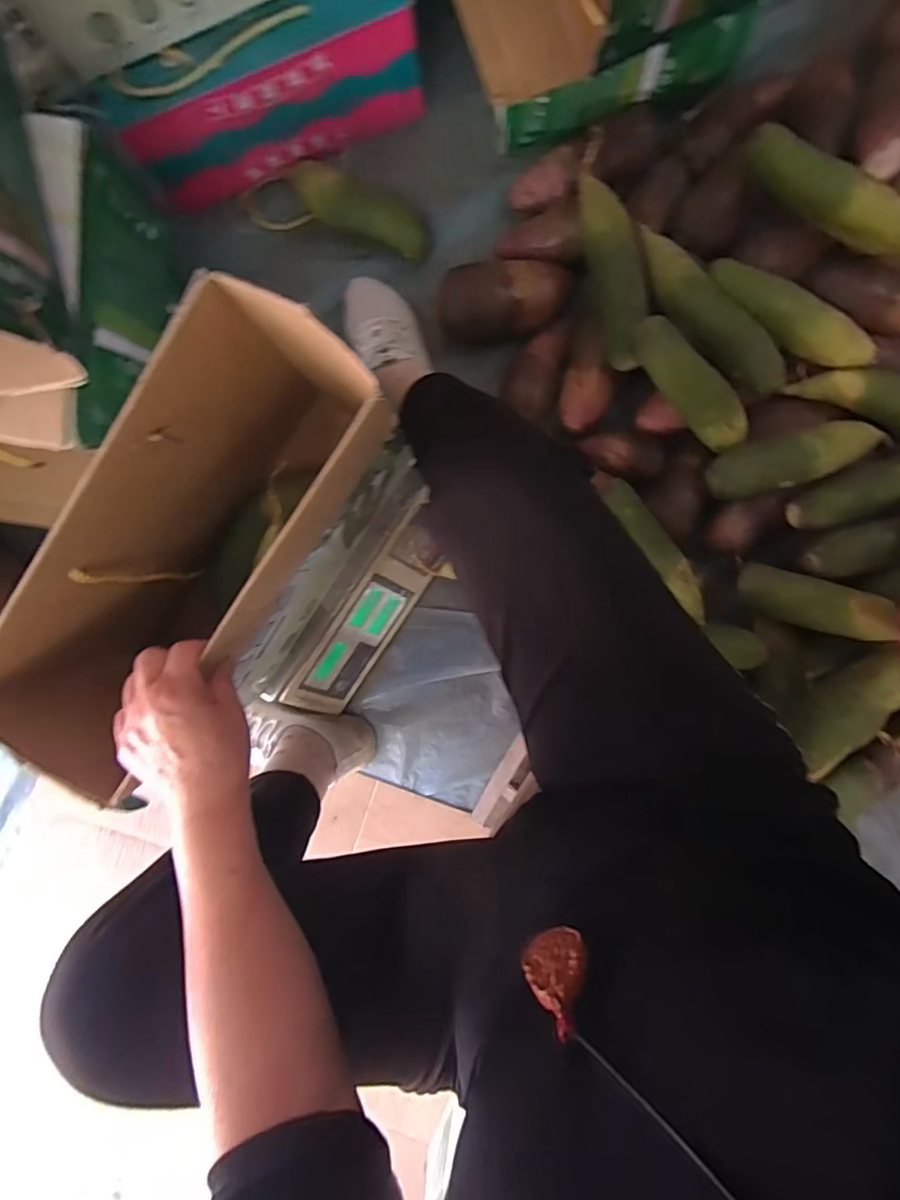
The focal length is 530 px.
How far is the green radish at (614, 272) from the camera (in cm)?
58.2
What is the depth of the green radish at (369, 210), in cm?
63.6
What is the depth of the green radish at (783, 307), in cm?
59.2
